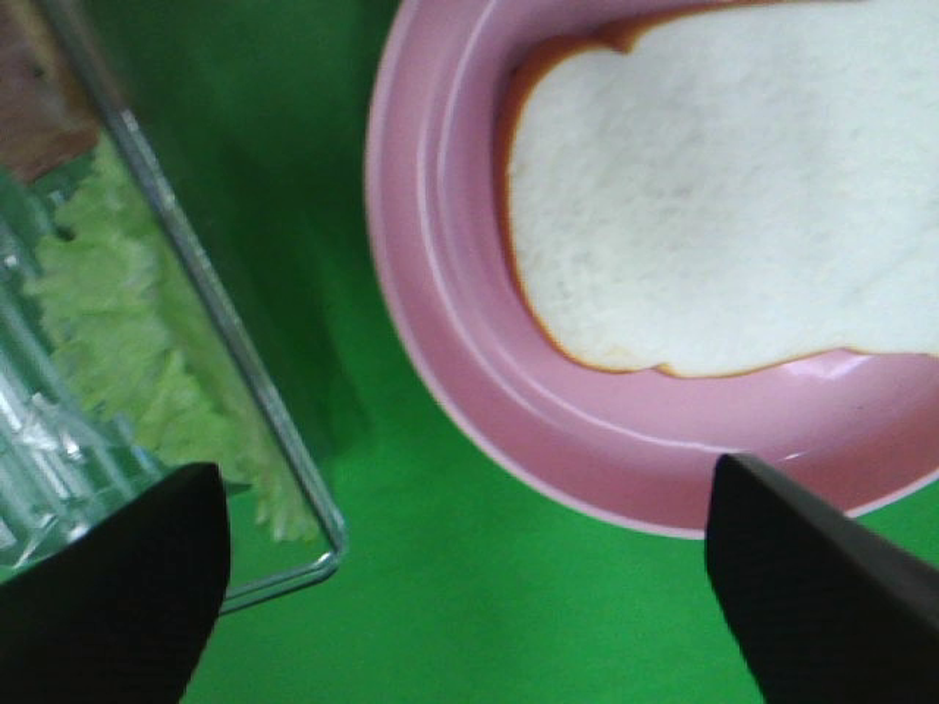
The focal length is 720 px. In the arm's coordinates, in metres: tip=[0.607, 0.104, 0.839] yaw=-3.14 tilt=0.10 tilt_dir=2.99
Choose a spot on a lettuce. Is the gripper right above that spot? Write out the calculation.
Lettuce: at (138, 348)
Where the gripper would land: (433, 326)
Gap right in the image ≈ -0.085 m
Gap up in the image ≈ -0.015 m
Image right, in the arm's axes = (cos(yaw), sin(yaw)) = (cos(-3.14), sin(-3.14)) = (-1.000, -0.002)
Image up, in the arm's axes = (-sin(yaw), cos(yaw)) = (0.002, -1.000)
Move = gap right × image right + gap up × image up = -0.085 × (-1.000, -0.002) + (-0.015) × (0.002, -1.000) = (0.085, 0.015) m
Goal = tip + move = (0.607, 0.104) + (0.085, 0.015) = (0.692, 0.119) m
Distance to move = √(0.085² + 0.015²) = 0.086 m
Lined up (within 0.02 m)? 0.086 ≥ 0.02, so no
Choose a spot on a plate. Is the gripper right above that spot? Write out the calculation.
Plate: at (624, 448)
Where the gripper would land: (433, 326)
Gap right in the image ≈ 0.061 m
Gap up in the image ≈ -0.045 m
Image right, in the arm's axes = (cos(yaw), sin(yaw)) = (cos(-3.14), sin(-3.14)) = (-1.000, -0.002)
Image up, in the arm's axes = (-sin(yaw), cos(yaw)) = (0.002, -1.000)
Move = gap right × image right + gap up × image up = 0.061 × (-1.000, -0.002) + (-0.045) × (0.002, -1.000) = (-0.061, 0.045) m
Goal = tip + move = (0.607, 0.104) + (-0.061, 0.045) = (0.546, 0.149) m
Distance to move = √((-0.061)² + 0.045²) = 0.076 m
Lined up (within 0.02 m)? 0.076 ≥ 0.02, so no
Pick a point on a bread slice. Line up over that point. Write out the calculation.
Bread slice: at (719, 176)
Where the gripper would land: (433, 326)
Gap right in the image ≈ 0.072 m
Gap up in the image ≈ 0.042 m
Image right, in the arm's axes = (cos(yaw), sin(yaw)) = (cos(-3.14), sin(-3.14)) = (-1.000, -0.002)
Image up, in the arm's axes = (-sin(yaw), cos(yaw)) = (0.002, -1.000)
Move = gap right × image right + gap up × image up = 0.072 × (-1.000, -0.002) + 0.042 × (0.002, -1.000) = (-0.072, -0.042) m
Goal = tip + move = (0.607, 0.104) + (-0.072, -0.042) = (0.535, 0.062) m
Distance to move = √((-0.072)² + (-0.042)²) = 0.083 m
Already lined up (within 0.02 m)? 0.083 ≥ 0.02, so no
